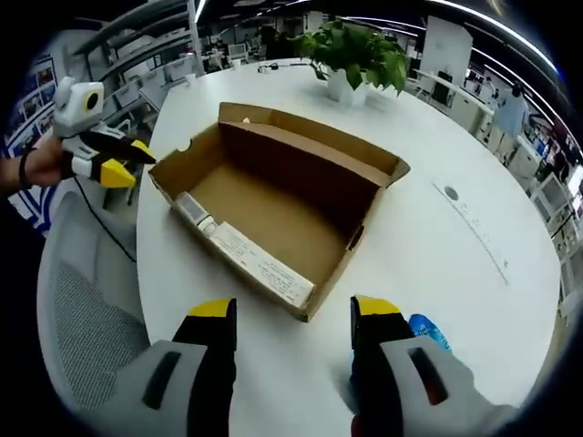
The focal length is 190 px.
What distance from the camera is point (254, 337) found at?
7.21 inches

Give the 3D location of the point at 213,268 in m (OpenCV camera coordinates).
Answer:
(-0.105, 0.070, 0.234)

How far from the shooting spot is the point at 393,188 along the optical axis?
0.310m

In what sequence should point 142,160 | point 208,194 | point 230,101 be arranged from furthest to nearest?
point 230,101 → point 208,194 → point 142,160

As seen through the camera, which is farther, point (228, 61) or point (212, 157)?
point (228, 61)

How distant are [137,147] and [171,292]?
0.666ft

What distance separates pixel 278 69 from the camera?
3.015ft

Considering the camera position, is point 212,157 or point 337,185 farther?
point 212,157

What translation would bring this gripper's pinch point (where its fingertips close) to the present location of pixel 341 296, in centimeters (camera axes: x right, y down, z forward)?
(4.7, 4.1, 8.2)

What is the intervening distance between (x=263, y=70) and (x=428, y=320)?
4.045 ft

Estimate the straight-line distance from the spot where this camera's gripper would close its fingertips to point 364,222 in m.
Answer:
0.082

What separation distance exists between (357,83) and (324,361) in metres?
0.572

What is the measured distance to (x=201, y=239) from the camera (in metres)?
0.252

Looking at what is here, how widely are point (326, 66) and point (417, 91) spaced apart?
331.3 cm

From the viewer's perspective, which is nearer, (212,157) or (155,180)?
(155,180)

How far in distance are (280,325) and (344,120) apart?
49.1cm

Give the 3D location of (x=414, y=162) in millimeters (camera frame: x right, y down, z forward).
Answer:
(274, -119, 358)

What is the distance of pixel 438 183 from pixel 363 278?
0.937 feet

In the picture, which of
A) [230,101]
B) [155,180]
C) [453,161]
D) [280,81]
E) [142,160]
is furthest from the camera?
[280,81]

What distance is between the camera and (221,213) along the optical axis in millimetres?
283

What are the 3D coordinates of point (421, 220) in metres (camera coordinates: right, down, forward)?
(0.215, 0.009, 0.268)

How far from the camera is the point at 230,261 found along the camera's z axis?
0.185 meters

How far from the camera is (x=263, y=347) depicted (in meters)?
0.176

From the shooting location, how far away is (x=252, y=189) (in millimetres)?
309

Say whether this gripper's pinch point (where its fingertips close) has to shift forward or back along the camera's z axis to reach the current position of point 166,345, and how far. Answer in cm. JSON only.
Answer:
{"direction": "back", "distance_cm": 7.6}

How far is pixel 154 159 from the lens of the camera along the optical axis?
201 mm

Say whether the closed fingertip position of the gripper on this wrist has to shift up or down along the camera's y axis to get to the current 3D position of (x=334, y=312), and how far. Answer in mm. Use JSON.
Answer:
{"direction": "down", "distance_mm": 58}
